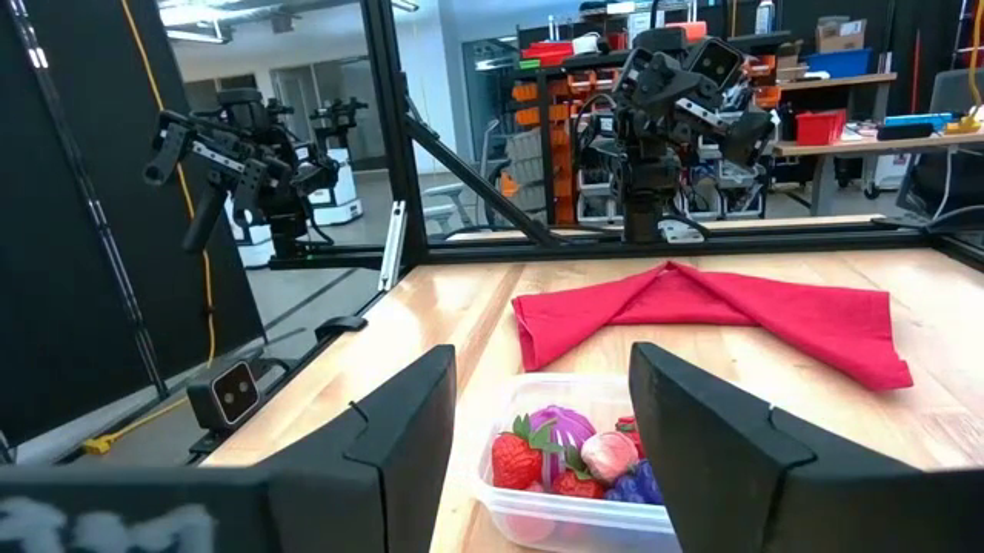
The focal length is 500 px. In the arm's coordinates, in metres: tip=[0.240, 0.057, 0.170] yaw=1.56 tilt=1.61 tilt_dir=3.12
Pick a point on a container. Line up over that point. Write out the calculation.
Container: pixel (555, 523)
Going straight down, the gripper lands: below the image
Offset right in the image ≈ 0.005 m
Offset up in the image ≈ 0.109 m
Image right, in the arm's axes = (cos(yaw), sin(yaw)) = (cos(1.56), sin(1.56)) = (0.011, 1.000)
Image up, in the arm's axes = (-sin(yaw), cos(yaw)) = (-1.000, 0.011)
Move = offset right × image right + offset up × image up = 0.005 × (0.011, 1.000) + 0.109 × (-1.000, 0.011) = (-0.109, 0.006) m
New position = tip + move = (0.240, 0.057) + (-0.109, 0.006) = (0.131, 0.063) m
Distance to move = √((-0.109)² + 0.006²) = 0.109 m
Lined up to begin with (within 0.02 m)? 0.109 ≥ 0.02, so no
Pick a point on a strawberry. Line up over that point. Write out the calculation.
Strawberry: pixel (520, 444)
Going straight down, the gripper lands: below the image
Offset right in the image ≈ -0.010 m
Offset up in the image ≈ 0.151 m
Image right, in the arm's axes = (cos(yaw), sin(yaw)) = (cos(1.56), sin(1.56)) = (0.011, 1.000)
Image up, in the arm's axes = (-sin(yaw), cos(yaw)) = (-1.000, 0.011)
Move = offset right × image right + offset up × image up = -0.010 × (0.011, 1.000) + 0.151 × (-1.000, 0.011) = (-0.151, -0.008) m
New position = tip + move = (0.240, 0.057) + (-0.151, -0.008) = (0.089, 0.049) m
Distance to move = √((-0.151)² + (-0.008)²) = 0.151 m
Lined up to begin with (within 0.02 m)? 0.151 ≥ 0.02, so no
